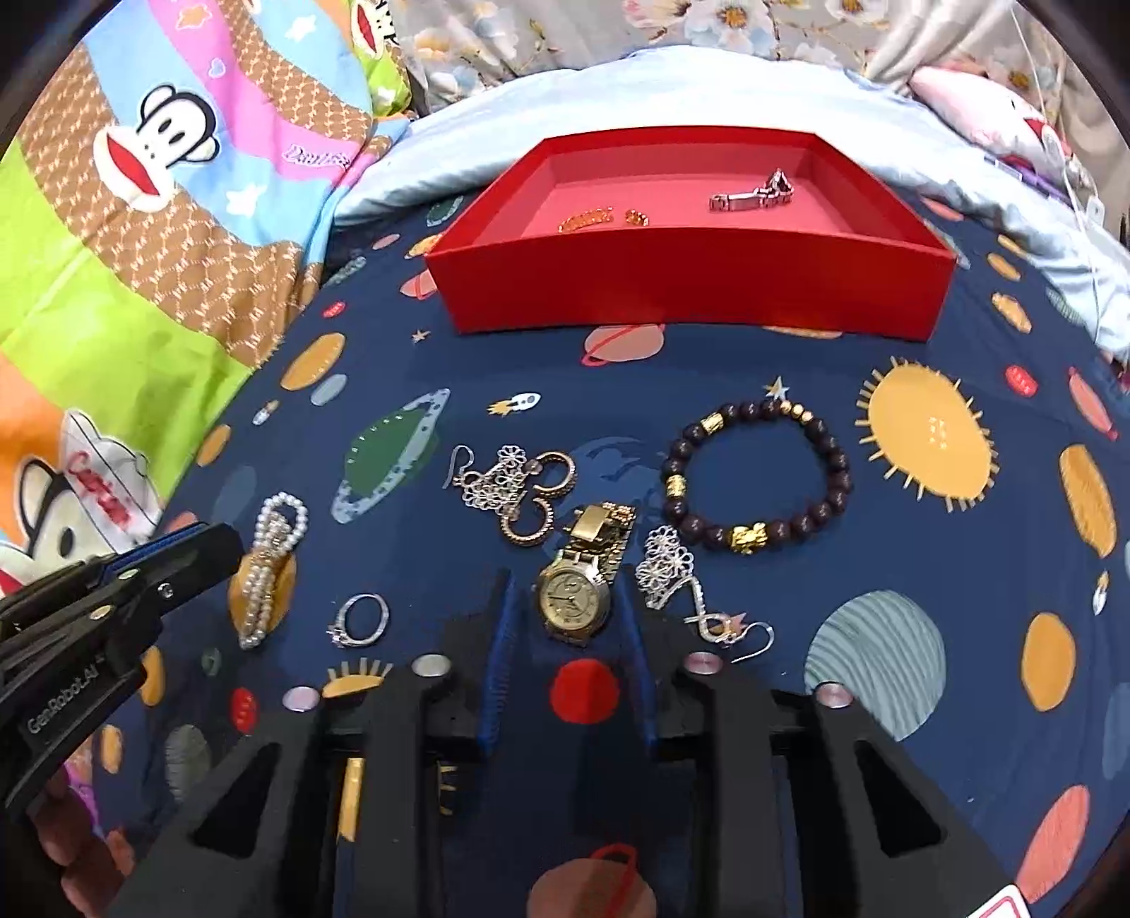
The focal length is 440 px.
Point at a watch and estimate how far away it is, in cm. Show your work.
Pixel: (573, 601)
Edge pixels: (561, 639), (598, 504)
Apparent span = sqrt((598 - 561)^2 + (639 - 504)^2) = 140 px
Actual span ≈ 4.0 cm
Distance = focal length * actual span / apparent span = 440 * 4.0 / 140 = 12.6 cm
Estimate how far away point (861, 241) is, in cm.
12.3
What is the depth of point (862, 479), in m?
0.126
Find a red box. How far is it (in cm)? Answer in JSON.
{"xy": [693, 297], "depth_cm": 17.0}
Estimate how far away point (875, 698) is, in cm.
8.8
